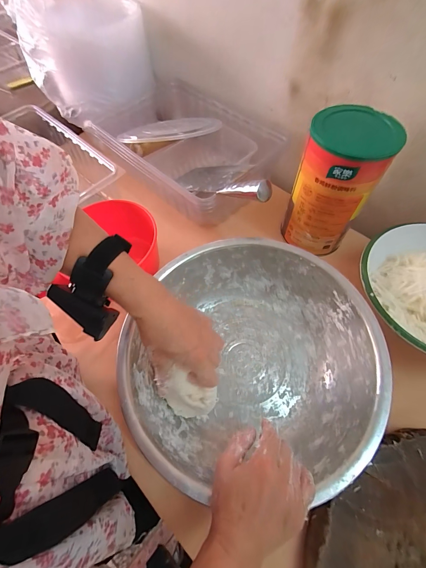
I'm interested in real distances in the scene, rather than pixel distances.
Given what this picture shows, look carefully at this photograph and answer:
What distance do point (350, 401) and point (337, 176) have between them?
31.3 centimetres

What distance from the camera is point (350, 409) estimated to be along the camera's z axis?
348 mm

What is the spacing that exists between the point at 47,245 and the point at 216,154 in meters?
0.548

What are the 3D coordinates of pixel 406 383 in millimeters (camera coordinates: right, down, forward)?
(309, 159, 421)

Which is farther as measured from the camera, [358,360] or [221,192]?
[221,192]

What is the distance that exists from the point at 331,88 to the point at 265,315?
419mm

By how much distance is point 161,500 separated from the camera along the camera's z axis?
36.1 cm

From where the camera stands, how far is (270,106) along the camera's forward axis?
56.2 centimetres

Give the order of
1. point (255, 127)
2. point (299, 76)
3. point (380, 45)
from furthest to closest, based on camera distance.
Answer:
point (255, 127) > point (299, 76) > point (380, 45)

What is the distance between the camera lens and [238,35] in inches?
21.48

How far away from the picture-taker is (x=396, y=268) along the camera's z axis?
1.424 ft

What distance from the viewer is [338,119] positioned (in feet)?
1.254

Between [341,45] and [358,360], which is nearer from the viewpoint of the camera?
[358,360]

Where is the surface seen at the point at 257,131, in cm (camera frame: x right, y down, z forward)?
(10.0, -34.4, 59.3)

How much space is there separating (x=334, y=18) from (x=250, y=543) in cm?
66.4

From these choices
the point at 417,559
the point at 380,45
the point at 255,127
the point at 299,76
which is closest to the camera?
the point at 417,559

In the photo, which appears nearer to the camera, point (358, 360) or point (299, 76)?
point (358, 360)

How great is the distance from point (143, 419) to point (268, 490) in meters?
0.161

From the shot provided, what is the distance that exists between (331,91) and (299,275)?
1.107ft

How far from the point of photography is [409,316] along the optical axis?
38.7 cm

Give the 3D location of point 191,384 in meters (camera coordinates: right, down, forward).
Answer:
(-0.026, 0.122, 0.319)

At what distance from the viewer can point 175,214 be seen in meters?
0.588

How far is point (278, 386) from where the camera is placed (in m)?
0.418
